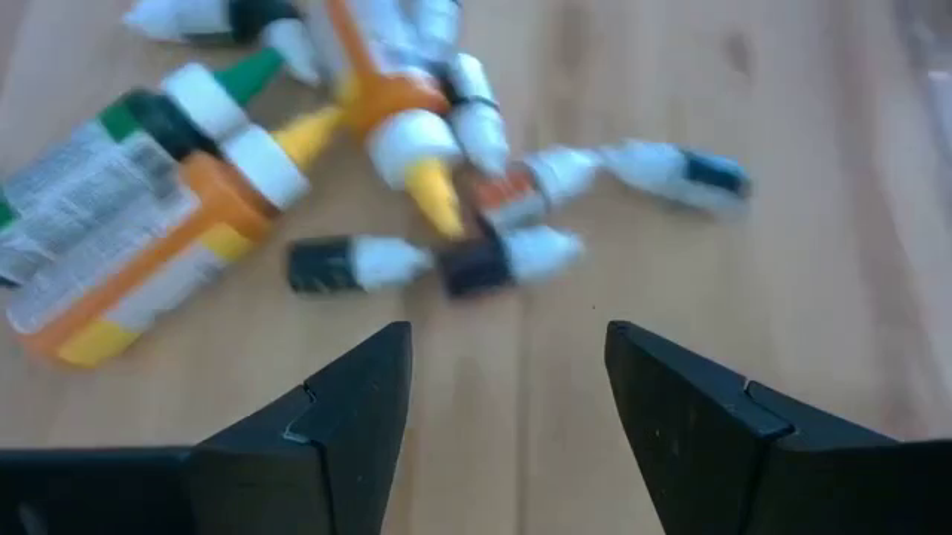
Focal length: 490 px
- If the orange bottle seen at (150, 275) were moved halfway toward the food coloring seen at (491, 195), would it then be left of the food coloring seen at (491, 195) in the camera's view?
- yes
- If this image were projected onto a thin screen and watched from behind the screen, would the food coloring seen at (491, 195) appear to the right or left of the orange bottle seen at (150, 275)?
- left
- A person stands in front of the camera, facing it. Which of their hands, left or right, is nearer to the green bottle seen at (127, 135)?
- right
